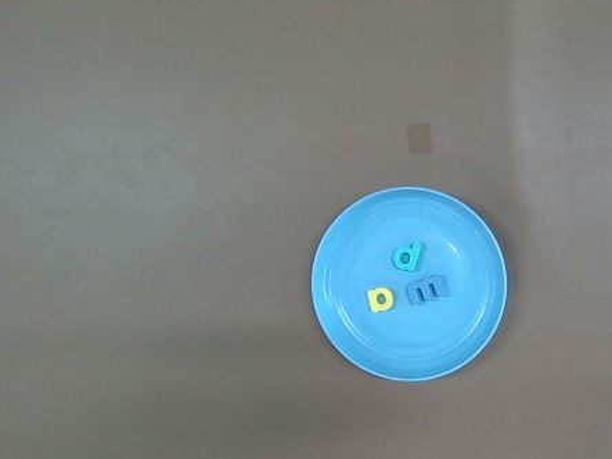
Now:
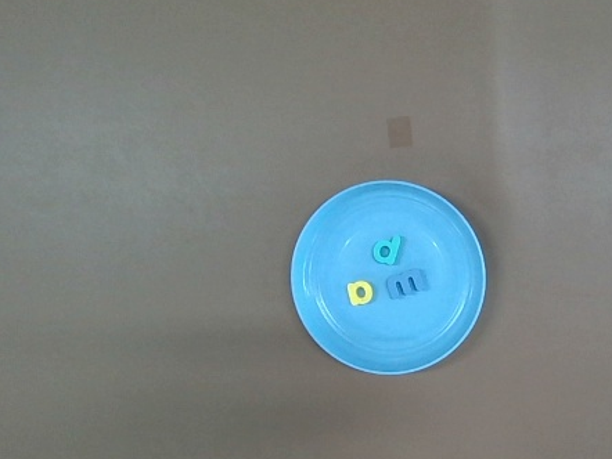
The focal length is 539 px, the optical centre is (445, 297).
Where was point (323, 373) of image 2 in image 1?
[343, 380]
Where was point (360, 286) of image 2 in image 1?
[381, 293]
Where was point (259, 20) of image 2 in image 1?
[278, 27]
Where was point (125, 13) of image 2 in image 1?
[144, 21]
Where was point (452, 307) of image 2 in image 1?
[472, 313]
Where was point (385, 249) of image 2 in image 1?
[405, 256]
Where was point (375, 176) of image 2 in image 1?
[395, 182]
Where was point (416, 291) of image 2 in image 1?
[436, 297]
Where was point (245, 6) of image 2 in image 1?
[264, 13]
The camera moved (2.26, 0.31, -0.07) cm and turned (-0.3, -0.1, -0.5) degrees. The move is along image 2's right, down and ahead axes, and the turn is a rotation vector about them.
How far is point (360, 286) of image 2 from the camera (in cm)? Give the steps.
Same point in image 1: (381, 293)
Lens distortion: small
Without the rotation = (381, 293) rotated by (0.3, 0.1, 0.5) degrees = (382, 290)
Disparity in x = 382 - 360 = 22 px
Pixels from centre = 382 - 445 = -63 px
Depth = (focal length * move right - pixels from centre * move ahead) / disparity = (539 * 2.26 - (-63) * (-0.07)) / 22 = (1218.14 - 4.41) / 22 = 1213.73 / 22 = 55.2 cm
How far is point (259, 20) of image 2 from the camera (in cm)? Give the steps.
Same point in image 1: (278, 27)
Lens distortion: small
Without the rotation = (278, 27) rotated by (0.3, 0.1, 0.5) degrees = (281, 22)
Disparity in x = 281 - 259 = 22 px
Pixels from centre = 281 - 445 = -164 px
Depth = (focal length * move right - pixels from centre * move ahead) / disparity = (539 * 2.26 - (-164) * (-0.07)) / 22 = (1218.14 - 11.48) / 22 = 1206.66 / 22 = 54.8 cm
